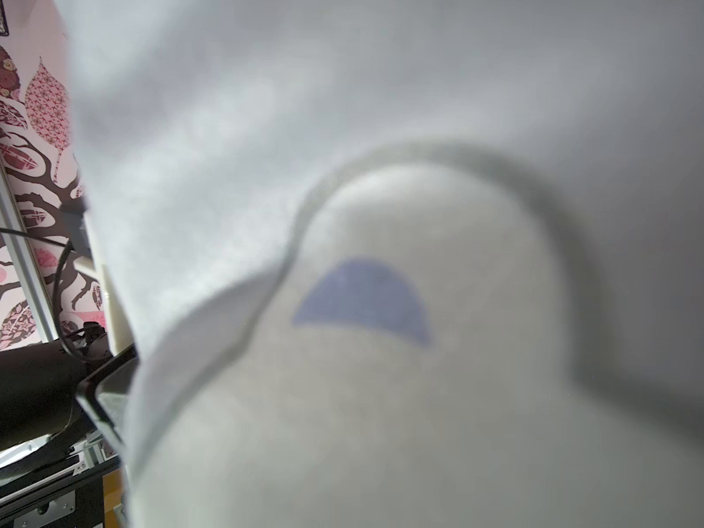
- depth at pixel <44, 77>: 545 millimetres.
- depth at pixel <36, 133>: 546 millimetres.
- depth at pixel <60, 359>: 176 millimetres.
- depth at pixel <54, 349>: 179 millimetres.
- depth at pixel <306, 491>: 53 millimetres.
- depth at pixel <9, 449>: 169 millimetres.
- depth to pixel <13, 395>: 155 millimetres.
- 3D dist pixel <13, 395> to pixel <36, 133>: 681 millimetres.
